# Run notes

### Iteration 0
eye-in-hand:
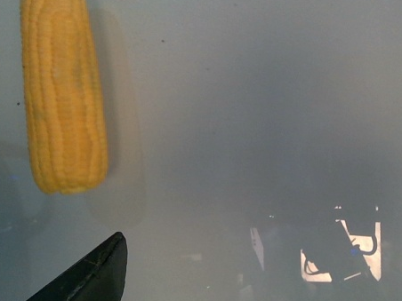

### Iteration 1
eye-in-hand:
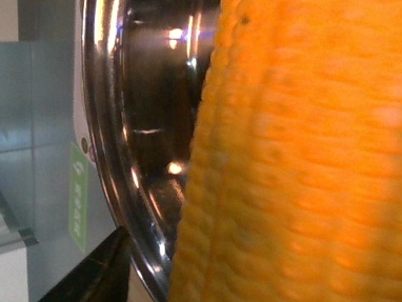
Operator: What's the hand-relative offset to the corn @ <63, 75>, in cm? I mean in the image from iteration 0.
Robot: 12.4 centimeters to the left / 0.8 centimeters up / 15.0 centimeters forward.
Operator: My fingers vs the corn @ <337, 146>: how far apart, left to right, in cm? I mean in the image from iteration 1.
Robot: 1.1 centimeters to the right.
